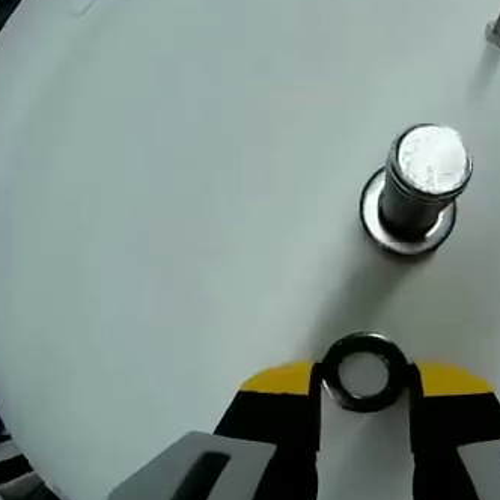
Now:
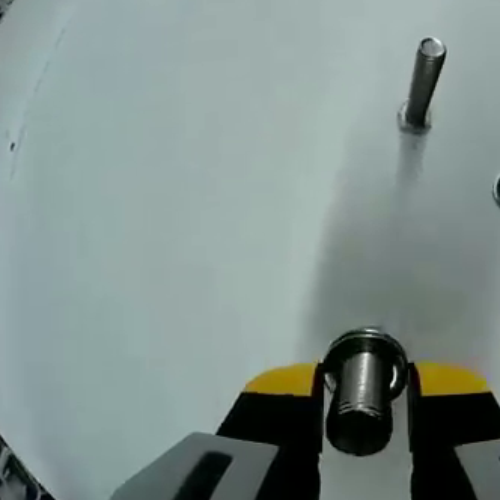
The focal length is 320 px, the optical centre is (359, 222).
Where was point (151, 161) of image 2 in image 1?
[250, 8]
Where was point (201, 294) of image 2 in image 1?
[252, 114]
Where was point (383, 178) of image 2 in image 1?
[464, 66]
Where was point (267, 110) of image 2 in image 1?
out of view
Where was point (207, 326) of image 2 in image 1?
[244, 146]
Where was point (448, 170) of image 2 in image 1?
out of view
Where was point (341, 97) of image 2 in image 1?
[440, 6]
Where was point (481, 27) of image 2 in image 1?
out of view
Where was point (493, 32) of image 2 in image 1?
out of view
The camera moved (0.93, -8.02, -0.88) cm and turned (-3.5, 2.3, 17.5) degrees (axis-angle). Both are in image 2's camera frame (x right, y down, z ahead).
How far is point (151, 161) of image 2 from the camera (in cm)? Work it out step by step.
In image 1: (250, 8)
Lens distortion: too large to triangulate
Depth by eye ≈ 15.7 cm
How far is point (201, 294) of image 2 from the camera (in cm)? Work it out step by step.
In image 1: (252, 114)
Lens distortion: too large to triangulate
Depth by eye ≈ 14.9 cm
